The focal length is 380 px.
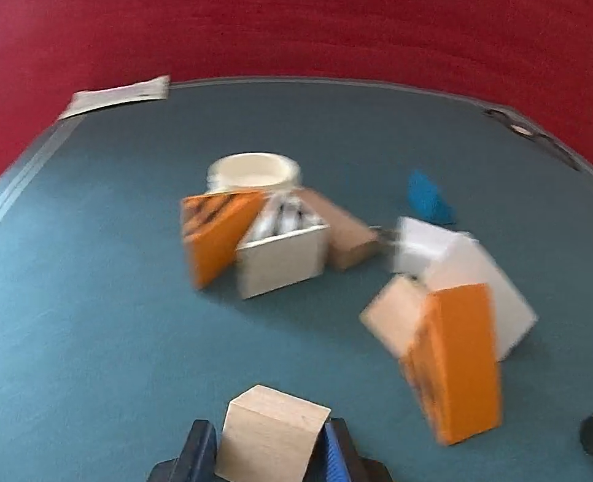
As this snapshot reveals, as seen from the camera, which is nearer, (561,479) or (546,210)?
(561,479)

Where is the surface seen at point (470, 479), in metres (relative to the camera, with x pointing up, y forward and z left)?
(-0.083, 0.109, -0.067)

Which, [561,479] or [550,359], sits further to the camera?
[550,359]

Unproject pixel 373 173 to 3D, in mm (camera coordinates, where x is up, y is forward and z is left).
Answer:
(55, 297, -61)

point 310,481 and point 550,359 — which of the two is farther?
point 550,359

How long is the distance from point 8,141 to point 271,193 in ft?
2.088

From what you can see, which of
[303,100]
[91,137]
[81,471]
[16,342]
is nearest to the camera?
[81,471]

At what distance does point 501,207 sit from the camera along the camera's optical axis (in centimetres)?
28.0

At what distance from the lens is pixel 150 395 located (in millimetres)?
130

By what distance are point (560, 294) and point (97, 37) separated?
671 millimetres

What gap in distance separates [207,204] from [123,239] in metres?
0.067

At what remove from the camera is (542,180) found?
353mm

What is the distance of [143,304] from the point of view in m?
0.169

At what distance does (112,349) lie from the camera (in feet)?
0.479

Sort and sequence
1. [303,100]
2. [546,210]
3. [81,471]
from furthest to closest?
1. [303,100]
2. [546,210]
3. [81,471]

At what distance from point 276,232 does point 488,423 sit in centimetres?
12.1

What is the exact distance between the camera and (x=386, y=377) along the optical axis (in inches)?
5.70

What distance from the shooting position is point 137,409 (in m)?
0.124

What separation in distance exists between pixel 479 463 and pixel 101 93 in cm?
61.7

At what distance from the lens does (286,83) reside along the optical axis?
53.8 cm

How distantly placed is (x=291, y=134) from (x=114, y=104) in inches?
11.14

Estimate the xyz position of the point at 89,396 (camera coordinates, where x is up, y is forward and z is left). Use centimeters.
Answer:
(-5.8, 12.6, 8.3)

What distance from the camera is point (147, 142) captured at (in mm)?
338
